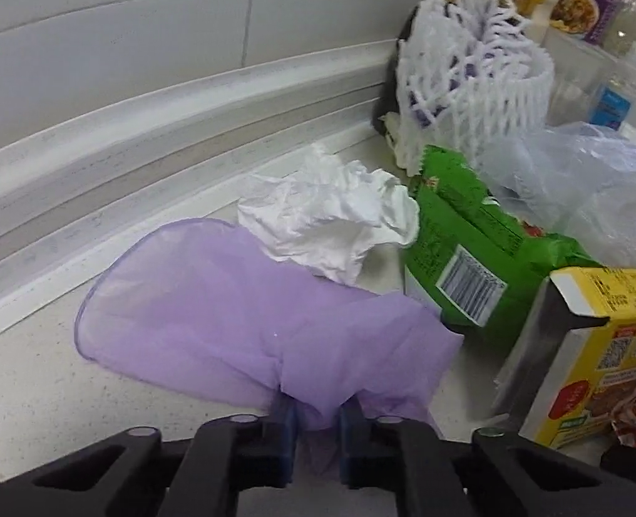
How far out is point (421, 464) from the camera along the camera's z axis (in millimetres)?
78

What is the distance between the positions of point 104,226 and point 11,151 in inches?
2.37

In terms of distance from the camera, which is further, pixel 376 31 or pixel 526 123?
pixel 376 31

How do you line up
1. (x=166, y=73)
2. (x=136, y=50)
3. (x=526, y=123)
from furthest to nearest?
1. (x=526, y=123)
2. (x=166, y=73)
3. (x=136, y=50)

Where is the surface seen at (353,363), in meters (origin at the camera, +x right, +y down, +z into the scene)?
(0.010, 0.030, 0.130)

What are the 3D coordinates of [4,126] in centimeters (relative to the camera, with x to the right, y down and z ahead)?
(-12.1, -5.4, 14.5)

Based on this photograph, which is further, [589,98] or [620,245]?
[589,98]

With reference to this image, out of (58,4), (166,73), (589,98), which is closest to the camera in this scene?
(58,4)

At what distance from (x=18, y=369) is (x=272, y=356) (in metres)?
0.101

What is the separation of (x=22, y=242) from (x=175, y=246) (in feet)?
0.236

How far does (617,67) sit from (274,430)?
41.3cm

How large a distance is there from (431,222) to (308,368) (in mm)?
103

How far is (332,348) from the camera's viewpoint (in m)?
0.130

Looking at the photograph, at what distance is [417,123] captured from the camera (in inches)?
9.46

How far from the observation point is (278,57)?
25.2 centimetres

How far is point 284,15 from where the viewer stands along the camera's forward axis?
9.18 inches

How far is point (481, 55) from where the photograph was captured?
21.1 centimetres

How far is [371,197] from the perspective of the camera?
19.4 cm

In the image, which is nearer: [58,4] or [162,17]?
[58,4]

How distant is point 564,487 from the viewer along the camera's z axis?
69 millimetres

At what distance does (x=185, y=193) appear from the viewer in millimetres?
233

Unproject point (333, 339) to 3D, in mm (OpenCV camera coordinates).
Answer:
(5, 23, 131)

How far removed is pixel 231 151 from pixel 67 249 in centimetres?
10.7
